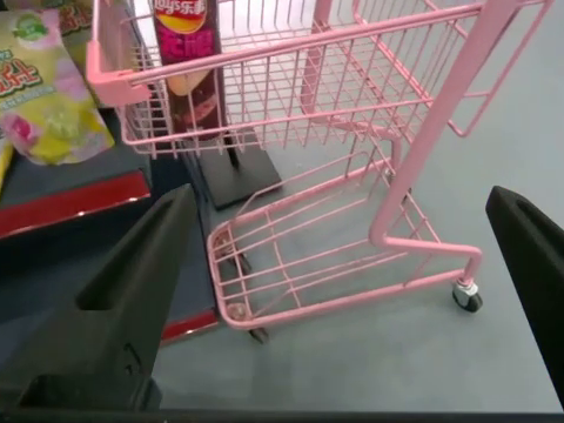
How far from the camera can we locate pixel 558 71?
1517 millimetres

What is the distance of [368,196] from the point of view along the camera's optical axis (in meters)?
1.154

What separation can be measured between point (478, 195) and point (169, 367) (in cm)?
101.6

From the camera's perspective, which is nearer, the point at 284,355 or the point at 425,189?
the point at 284,355

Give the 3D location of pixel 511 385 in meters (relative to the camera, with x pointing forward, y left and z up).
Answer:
(0.878, -0.544, -0.414)

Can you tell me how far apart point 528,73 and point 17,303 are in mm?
1882

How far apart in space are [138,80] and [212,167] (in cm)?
91.0

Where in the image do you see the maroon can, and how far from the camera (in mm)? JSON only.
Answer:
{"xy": [186, 34], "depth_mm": 373}

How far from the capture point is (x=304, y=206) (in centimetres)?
115.2

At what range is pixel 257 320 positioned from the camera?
0.867 meters

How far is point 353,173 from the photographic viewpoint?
116.2 centimetres

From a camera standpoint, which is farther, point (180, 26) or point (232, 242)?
point (232, 242)

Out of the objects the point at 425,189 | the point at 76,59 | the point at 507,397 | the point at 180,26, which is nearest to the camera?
the point at 180,26

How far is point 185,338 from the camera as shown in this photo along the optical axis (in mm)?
980

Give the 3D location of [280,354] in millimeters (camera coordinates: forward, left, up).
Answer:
(954, 3, -351)

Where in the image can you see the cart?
(408,167)

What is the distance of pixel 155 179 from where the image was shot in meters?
0.711

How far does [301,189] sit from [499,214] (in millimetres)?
1118

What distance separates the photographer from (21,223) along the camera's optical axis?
599 mm
